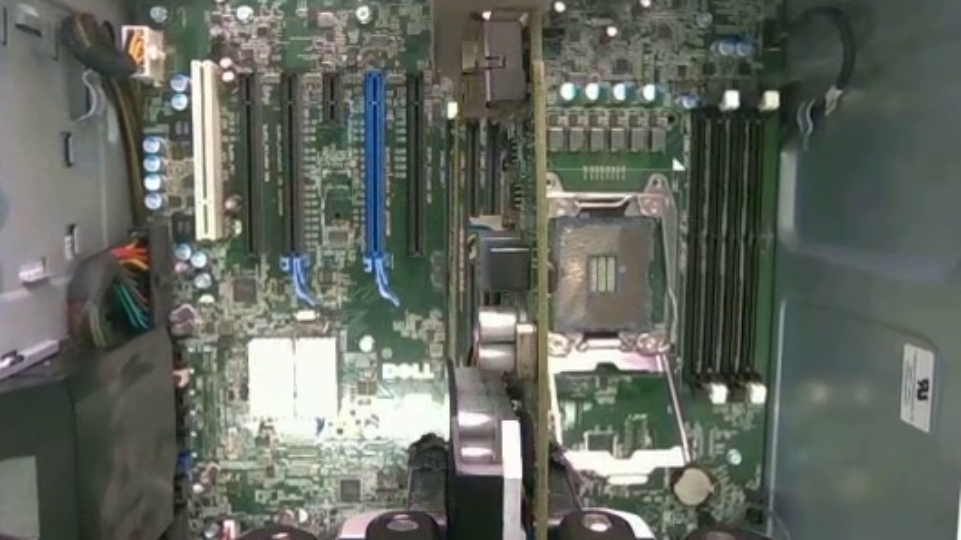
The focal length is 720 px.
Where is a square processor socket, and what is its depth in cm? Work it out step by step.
Pixel: (602, 256)
Edges: (605, 218), (605, 330)
Span in pixels = 330 - 218 = 112 px
Physical span ≈ 5.8 cm
Depth = focal length · physical span / span in pixels = 720 · 5.8 / 112 = 37.3 cm
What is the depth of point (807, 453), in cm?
33.9
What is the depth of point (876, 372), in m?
0.284
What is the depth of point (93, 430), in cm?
26.1
